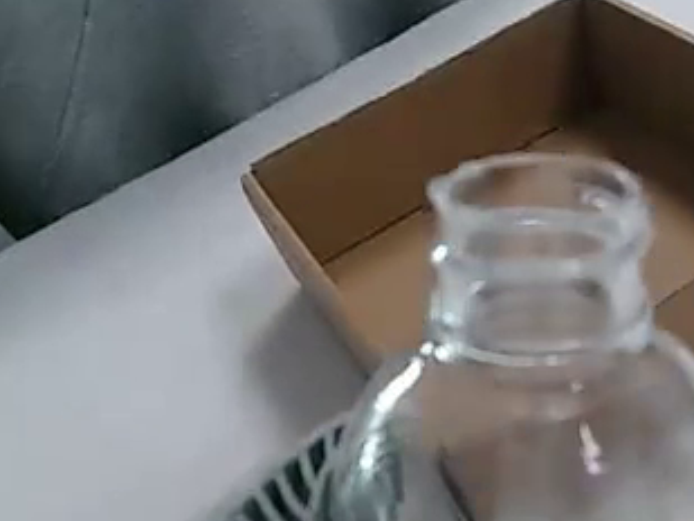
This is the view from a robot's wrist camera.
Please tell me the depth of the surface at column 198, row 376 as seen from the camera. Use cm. Estimated at 42.1 cm.
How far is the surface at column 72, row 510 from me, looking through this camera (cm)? The camera is 39.2 cm from the surface at column 72, row 510.
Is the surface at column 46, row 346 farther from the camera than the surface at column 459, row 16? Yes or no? no
